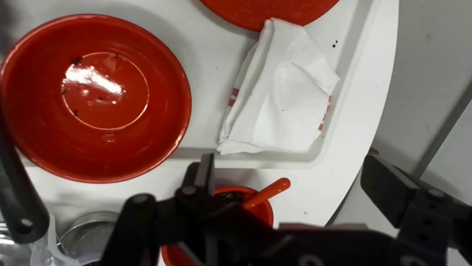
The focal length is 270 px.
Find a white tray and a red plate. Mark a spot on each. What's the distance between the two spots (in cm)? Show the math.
White tray: pixel (210, 44), depth: about 32.2 cm
Red plate: pixel (96, 99), depth: about 29.9 cm
Gap across the image: about 14.2 cm
Depth gap = 32.2 - 29.9 = 2.3 cm
Distance = sqrt(gap across the image^2 + depth gap^2) = sqrt(14.2^2 + 2.3^2) = 14.4 cm
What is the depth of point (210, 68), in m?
0.333
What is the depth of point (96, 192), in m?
0.339
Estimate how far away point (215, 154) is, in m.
0.380
